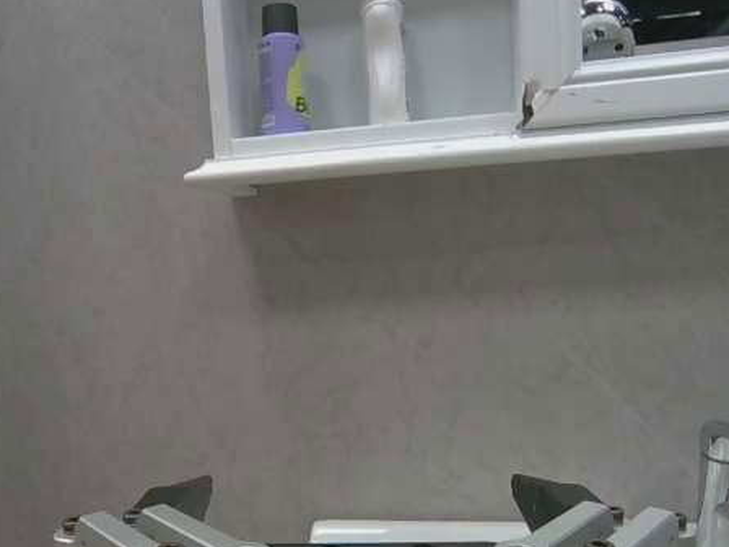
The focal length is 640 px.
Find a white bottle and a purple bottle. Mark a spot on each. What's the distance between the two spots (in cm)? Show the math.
White bottle: pixel (383, 7), depth ≈ 58.5 cm
Purple bottle: pixel (282, 54), depth ≈ 59.0 cm
Gap in the image plane ≈ 10.2 cm
Depth gap = 59.0 - 58.5 = 0.5 cm
Straight-line distance = sqrt(gap in the image plane^2 + depth gap^2) = sqrt(10.2^2 + 0.5^2) = 10.2 cm
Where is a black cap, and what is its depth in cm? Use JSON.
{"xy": [279, 15], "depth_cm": 58.8}
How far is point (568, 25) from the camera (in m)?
0.511
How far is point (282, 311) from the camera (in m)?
0.698
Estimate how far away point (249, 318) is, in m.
0.707
